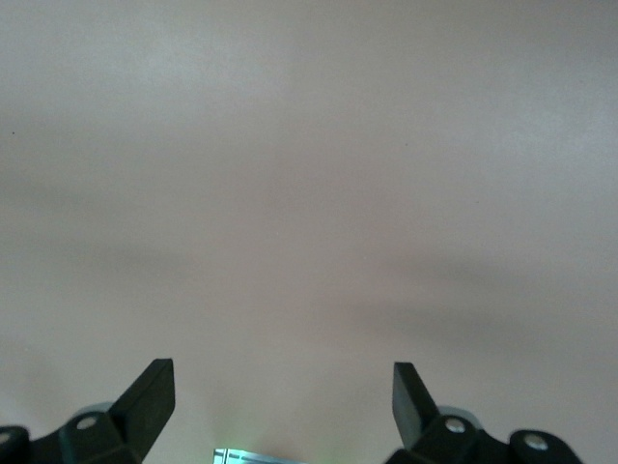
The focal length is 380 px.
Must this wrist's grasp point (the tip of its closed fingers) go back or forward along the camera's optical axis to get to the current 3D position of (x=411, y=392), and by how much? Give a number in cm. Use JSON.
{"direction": "back", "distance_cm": 4.1}

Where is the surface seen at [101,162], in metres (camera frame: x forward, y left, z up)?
(0.534, 0.302, 0.102)

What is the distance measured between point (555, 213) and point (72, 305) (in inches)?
29.15

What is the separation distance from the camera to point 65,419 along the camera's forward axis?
642 millimetres

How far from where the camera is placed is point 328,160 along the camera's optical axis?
20.40 inches

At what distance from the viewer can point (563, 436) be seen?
599 millimetres

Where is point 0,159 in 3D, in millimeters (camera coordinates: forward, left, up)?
(540, 453, 108)

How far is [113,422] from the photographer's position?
112mm

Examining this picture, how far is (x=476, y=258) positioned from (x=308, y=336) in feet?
0.910

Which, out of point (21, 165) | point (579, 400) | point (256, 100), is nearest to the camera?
point (256, 100)

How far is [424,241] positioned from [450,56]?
247 mm

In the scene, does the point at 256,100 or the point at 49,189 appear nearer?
the point at 256,100

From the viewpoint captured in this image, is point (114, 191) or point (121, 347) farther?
point (121, 347)

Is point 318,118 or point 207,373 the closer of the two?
point 318,118

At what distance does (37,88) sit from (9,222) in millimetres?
207

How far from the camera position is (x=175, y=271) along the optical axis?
1.865ft

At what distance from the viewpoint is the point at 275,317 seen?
578mm

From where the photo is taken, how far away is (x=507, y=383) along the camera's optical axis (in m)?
0.583

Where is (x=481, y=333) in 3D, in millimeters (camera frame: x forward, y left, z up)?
(566, -259, -152)

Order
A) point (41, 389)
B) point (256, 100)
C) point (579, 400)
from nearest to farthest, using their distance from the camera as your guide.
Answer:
point (256, 100)
point (579, 400)
point (41, 389)

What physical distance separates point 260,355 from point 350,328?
0.493ft

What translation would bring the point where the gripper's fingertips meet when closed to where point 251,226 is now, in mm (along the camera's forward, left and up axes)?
(382, 76, 70)

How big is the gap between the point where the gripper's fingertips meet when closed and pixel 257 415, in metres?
0.524

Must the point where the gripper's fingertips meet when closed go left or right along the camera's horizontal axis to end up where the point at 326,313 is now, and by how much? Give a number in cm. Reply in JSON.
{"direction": "right", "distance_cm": 3.4}

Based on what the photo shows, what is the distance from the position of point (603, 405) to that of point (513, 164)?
41.6 centimetres

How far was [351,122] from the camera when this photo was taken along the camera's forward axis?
504mm

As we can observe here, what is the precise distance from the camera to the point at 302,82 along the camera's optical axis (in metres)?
0.495
